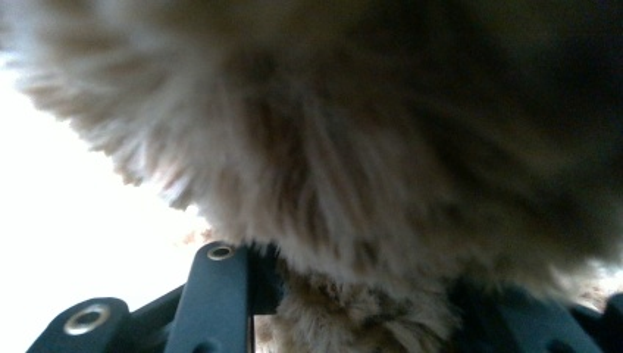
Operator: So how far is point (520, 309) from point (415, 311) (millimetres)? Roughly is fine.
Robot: 19 mm.
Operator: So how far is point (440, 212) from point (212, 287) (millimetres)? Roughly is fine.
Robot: 47 mm.
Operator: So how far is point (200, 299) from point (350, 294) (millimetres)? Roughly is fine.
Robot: 31 mm.
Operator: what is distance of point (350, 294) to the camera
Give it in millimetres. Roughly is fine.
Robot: 69 mm.
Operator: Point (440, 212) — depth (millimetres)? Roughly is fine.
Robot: 55 mm.
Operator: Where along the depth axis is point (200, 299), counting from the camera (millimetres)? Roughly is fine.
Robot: 62 mm.
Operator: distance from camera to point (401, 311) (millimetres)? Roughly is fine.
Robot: 66 mm.
